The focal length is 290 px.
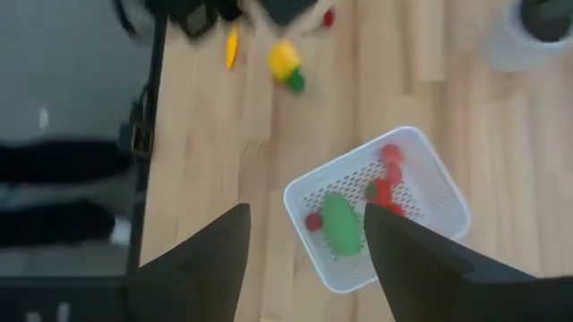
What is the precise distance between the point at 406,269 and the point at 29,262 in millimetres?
1760

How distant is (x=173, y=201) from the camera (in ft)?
1.517

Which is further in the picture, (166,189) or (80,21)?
(80,21)

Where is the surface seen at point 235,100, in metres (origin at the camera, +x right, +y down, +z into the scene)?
(-0.080, -0.103, 0.483)

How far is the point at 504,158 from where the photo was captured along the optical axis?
0.435 meters

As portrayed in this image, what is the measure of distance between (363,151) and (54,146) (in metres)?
1.519

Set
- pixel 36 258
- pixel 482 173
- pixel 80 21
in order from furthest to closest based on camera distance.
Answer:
pixel 80 21 > pixel 36 258 > pixel 482 173

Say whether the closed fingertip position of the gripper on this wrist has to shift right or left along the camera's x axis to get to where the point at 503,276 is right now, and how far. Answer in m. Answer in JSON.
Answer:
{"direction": "right", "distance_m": 0.033}

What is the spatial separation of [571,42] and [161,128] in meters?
0.667

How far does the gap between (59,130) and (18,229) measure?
48.3cm

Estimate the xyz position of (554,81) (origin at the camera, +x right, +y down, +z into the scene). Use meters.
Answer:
(0.419, -0.125, 0.446)

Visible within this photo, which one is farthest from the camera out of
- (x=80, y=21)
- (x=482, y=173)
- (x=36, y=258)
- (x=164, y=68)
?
(x=80, y=21)

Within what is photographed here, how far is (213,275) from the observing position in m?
0.065

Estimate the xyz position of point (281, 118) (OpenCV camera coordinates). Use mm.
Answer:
(-5, -71, 472)

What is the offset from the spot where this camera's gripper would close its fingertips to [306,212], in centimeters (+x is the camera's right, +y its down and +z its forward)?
(2.3, 5.8, 33.5)

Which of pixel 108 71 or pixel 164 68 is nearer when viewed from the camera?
pixel 164 68

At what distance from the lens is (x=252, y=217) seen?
450mm

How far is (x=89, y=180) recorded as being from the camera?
132.2cm

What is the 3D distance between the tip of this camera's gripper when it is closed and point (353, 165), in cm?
34.4

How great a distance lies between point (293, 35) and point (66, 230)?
1.383 metres

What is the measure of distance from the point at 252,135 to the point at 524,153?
41.7 cm

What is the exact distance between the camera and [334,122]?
465mm

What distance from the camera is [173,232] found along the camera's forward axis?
0.455 m

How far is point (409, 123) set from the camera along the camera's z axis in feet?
1.492

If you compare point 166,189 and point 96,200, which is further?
point 96,200

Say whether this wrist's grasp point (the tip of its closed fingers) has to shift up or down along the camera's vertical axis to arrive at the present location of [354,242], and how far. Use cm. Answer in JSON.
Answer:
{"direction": "down", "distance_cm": 9.2}

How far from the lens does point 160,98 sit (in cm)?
49.2
